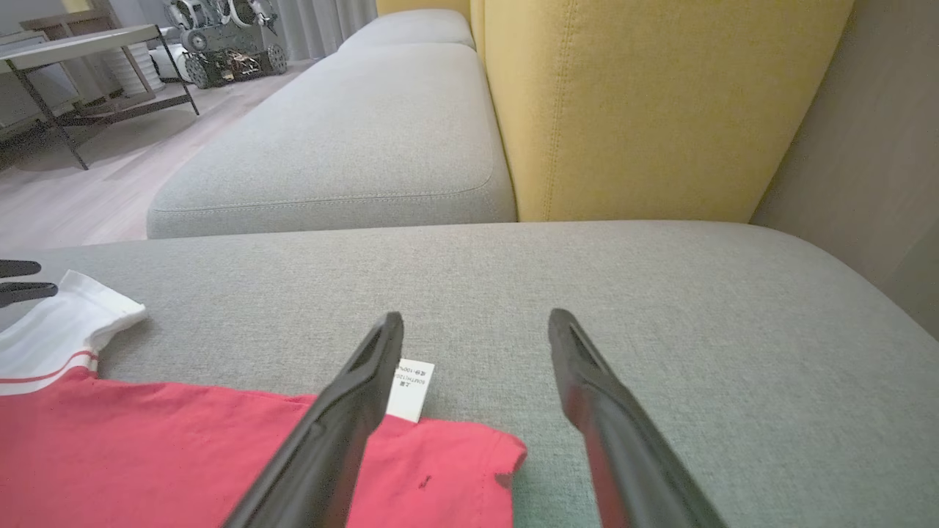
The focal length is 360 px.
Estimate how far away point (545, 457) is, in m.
0.18
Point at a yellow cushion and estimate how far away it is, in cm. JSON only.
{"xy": [653, 90], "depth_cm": 35.3}
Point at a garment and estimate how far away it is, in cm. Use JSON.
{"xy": [128, 455], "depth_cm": 18.2}
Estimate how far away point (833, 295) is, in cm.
27.9
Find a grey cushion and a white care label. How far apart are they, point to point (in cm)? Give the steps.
Grey cushion: at (777, 365), depth ≈ 22.1 cm
White care label: at (412, 375), depth ≈ 19.7 cm
Offset across the image ≈ 22.4 cm
Depth offset = 22.1 − 19.7 = 2.4 cm
Distance = √(offset across the image² + depth offset²) = √(22.4² + 2.4²) = 22.5 cm
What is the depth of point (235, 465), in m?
0.18
